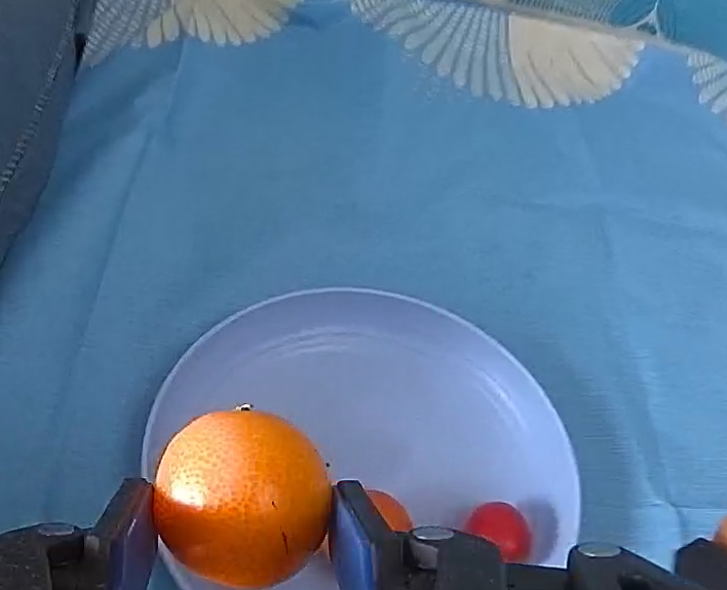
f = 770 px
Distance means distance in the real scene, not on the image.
The spot at (457, 157) and the spot at (608, 345) are 165 millimeters apart.
From the spot at (34, 203) to the spot at (258, 27) it is 247 millimeters.
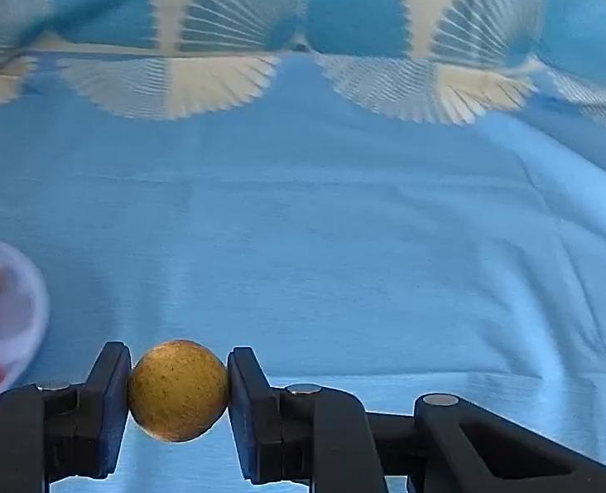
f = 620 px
The spot at (59, 172) and the spot at (532, 391) are 436 millimeters apart.
From the spot at (321, 17) to the spot at (471, 31) it is 183 millimeters.
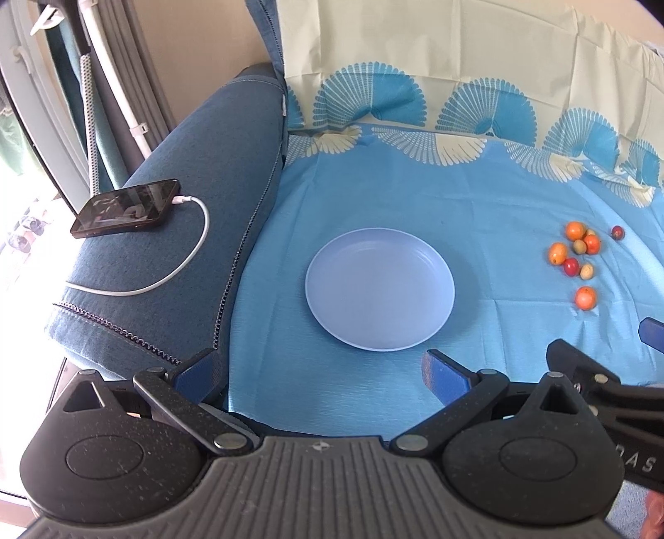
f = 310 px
The spot at (247, 107) and the spot at (285, 188) are 184 millimeters apart.
From the spot at (218, 109) to the spot at (561, 185) it is 744 millimeters.
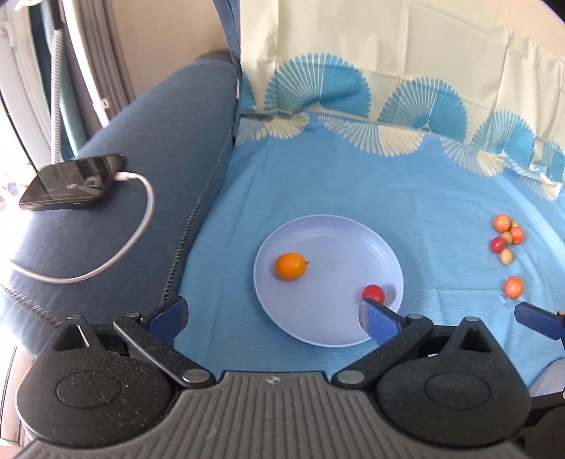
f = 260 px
The spot at (249, 295) and the spot at (153, 398) are 280 millimeters apart.
From the spot at (119, 199) to the spot at (147, 93) it is 306 millimeters.
